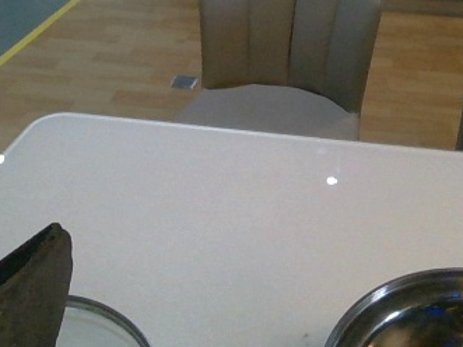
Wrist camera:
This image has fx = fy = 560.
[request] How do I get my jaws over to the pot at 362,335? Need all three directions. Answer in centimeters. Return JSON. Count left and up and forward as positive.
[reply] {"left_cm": -6.2, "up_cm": -21.1, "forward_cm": 15.7}
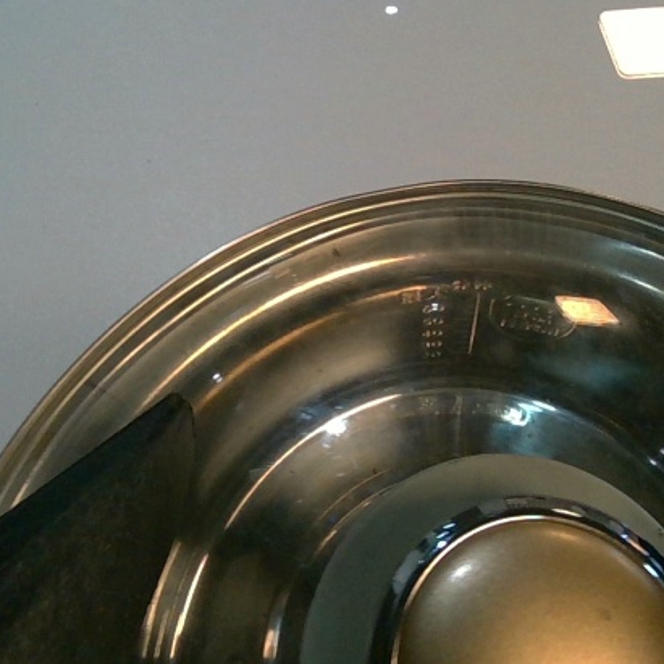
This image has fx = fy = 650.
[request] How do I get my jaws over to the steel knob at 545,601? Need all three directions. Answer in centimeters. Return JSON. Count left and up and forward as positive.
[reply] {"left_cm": -0.9, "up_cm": -0.3, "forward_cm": -2.8}
